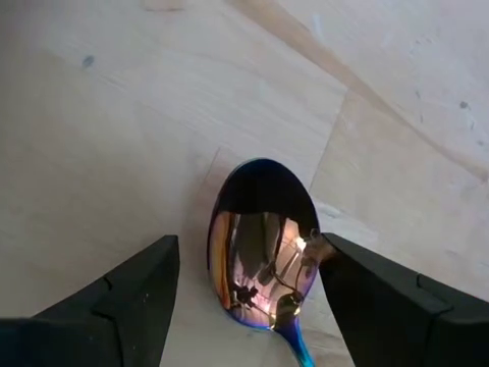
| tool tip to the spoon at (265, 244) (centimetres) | 0.8 |
